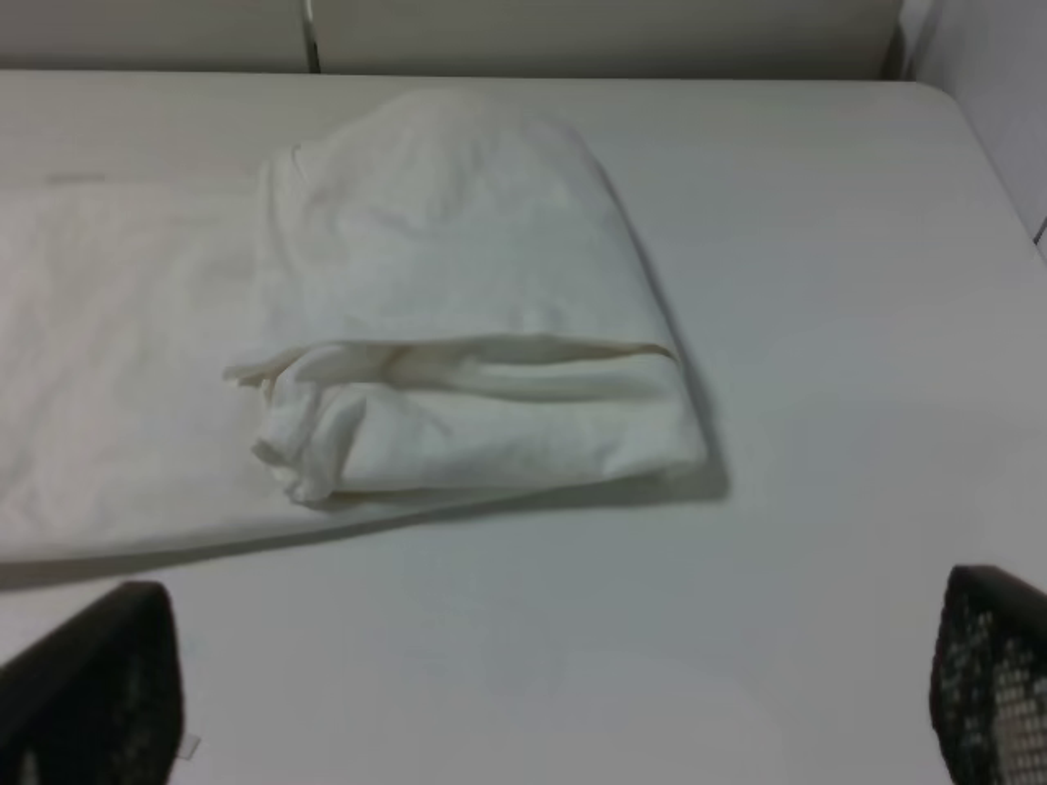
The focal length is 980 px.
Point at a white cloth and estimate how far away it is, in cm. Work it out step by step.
Pixel: (460, 327)
Edges: (253, 322), (642, 268)
Size in pixels = √((642 - 253)² + (322 - 268)²) = 393 px
True size ≈ 20.3 cm
Depth = focal length × true size / size in pixels = 980 × 20.3 / 393 = 50.6 cm
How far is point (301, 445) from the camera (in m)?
0.427
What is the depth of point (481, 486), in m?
0.433
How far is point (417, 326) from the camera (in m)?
0.477
